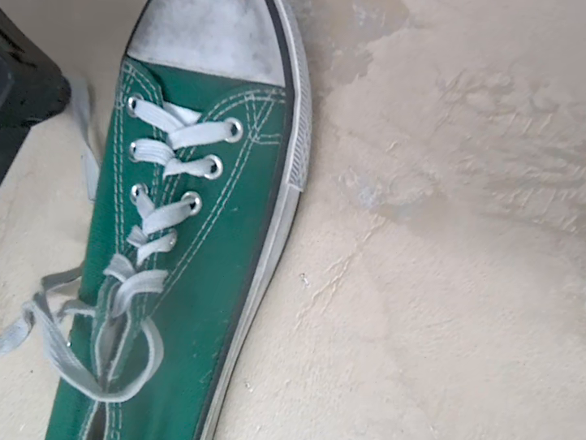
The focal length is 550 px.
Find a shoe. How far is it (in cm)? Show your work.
Location: (213, 115)
Edges: (84, 262), (256, 312)
Apparent size = sqrt((256 - 84)^2 + (312 - 262)^2) = 179 px
Real size: about 7.6 cm
Depth = focal length * real size / apparent size = 550 * 7.6 / 179 = 23.4 cm
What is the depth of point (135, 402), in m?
0.219
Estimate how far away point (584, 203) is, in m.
0.239
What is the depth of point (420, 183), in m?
0.252
